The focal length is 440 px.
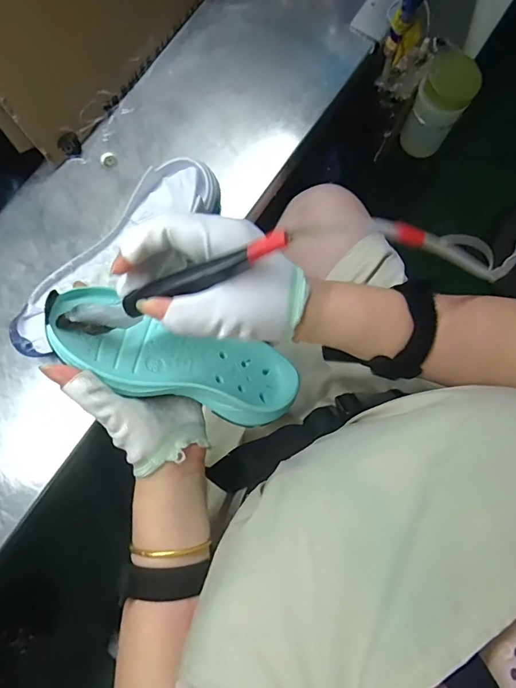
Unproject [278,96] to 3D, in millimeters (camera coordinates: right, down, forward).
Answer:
(25, -308, 549)

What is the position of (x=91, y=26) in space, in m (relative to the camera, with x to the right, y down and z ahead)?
(-0.175, -0.334, 0.463)

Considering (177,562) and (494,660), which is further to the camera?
(177,562)

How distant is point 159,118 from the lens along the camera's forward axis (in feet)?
1.740

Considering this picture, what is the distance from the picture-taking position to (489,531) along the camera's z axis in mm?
184

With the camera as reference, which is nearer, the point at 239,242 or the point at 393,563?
the point at 393,563

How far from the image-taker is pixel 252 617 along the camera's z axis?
212mm

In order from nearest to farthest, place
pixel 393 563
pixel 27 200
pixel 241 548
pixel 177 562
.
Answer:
pixel 393 563 < pixel 241 548 < pixel 177 562 < pixel 27 200

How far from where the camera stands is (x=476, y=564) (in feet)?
0.580

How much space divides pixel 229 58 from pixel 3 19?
0.822ft

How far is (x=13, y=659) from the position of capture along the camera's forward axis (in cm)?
92.4

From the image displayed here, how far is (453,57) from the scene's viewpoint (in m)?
0.578

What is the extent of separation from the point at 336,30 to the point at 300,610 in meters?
0.654

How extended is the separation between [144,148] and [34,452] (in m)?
0.366

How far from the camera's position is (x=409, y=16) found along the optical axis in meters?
0.507

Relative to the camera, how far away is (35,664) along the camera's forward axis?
0.946m

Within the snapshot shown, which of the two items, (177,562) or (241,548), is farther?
(177,562)

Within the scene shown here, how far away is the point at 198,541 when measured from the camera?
1.074ft

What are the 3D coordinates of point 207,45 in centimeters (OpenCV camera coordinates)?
(-6.2, -37.2, 54.9)

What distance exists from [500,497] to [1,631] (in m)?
1.116

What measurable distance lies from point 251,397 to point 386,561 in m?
0.183

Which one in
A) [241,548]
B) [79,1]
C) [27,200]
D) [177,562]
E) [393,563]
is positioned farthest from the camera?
[27,200]

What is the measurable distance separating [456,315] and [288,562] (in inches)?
7.32
